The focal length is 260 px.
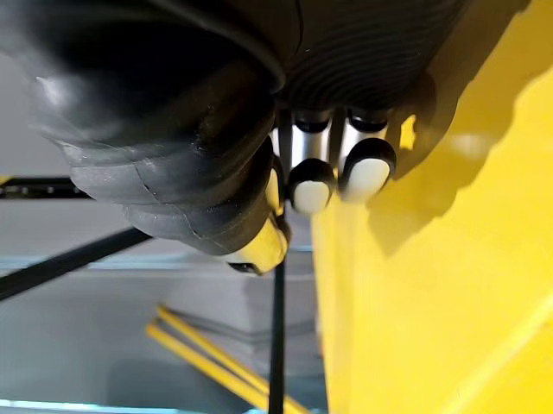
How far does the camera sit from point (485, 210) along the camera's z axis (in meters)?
0.088

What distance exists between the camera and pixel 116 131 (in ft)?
0.141

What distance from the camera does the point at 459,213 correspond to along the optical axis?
9.8cm

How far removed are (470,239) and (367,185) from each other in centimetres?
4.2

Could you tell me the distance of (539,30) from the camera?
6.6 cm

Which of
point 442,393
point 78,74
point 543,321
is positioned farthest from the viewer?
point 442,393

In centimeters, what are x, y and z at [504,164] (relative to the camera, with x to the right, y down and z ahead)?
(7.3, -1.7, 8.1)

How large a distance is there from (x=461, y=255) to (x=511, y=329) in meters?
0.028

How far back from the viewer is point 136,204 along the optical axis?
65 mm

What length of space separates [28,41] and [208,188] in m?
0.037

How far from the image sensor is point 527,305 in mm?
73

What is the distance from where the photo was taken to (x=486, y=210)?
0.087 m

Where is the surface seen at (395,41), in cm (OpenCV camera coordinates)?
(3.3, -4.7, 6.8)

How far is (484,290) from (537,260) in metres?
0.021

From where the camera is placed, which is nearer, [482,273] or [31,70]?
[31,70]

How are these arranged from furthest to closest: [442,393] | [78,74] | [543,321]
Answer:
[442,393] → [543,321] → [78,74]

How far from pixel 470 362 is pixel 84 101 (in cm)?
13.3

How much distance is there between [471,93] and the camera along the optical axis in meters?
0.092

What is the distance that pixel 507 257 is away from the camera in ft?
0.262

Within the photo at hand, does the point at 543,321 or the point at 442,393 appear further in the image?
the point at 442,393

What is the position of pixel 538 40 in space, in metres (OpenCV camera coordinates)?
(0.072, -0.048, 0.066)

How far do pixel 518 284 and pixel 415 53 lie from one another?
0.242 feet

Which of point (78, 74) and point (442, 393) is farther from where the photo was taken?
point (442, 393)
